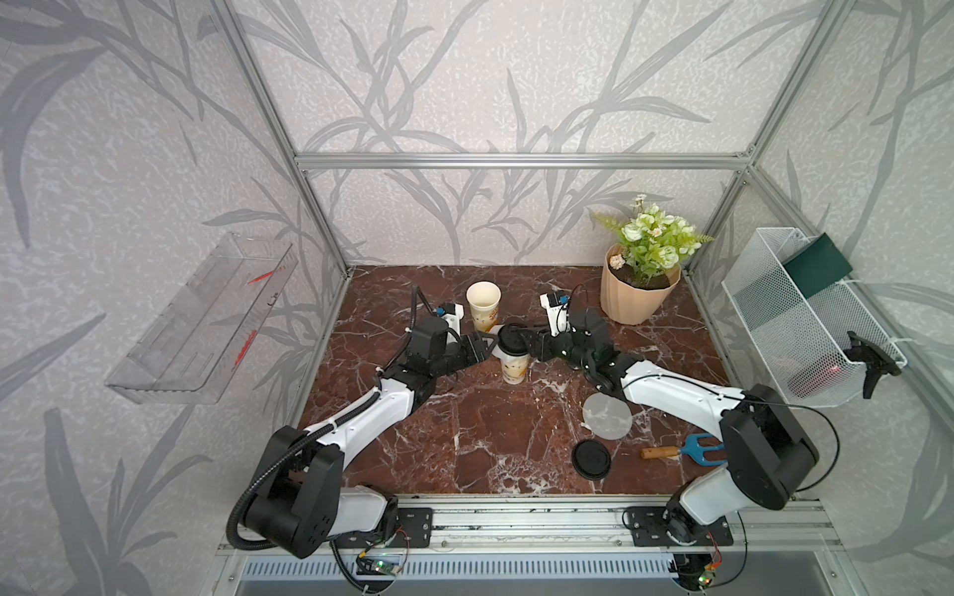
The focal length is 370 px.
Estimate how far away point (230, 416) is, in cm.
77.1
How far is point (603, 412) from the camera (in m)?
0.912
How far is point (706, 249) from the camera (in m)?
1.165
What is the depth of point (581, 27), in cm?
75.7
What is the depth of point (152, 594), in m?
0.595
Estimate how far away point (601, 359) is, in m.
0.672
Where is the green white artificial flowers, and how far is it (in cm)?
(655, 241), 85.7 cm
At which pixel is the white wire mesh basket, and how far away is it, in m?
(811, 333), 0.650 m
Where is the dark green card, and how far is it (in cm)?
(817, 266), 72.9 cm
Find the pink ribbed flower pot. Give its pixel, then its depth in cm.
(626, 297), 97.2 cm
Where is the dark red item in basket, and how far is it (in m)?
(804, 382), 0.671 m
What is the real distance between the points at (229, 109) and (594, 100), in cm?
79.7
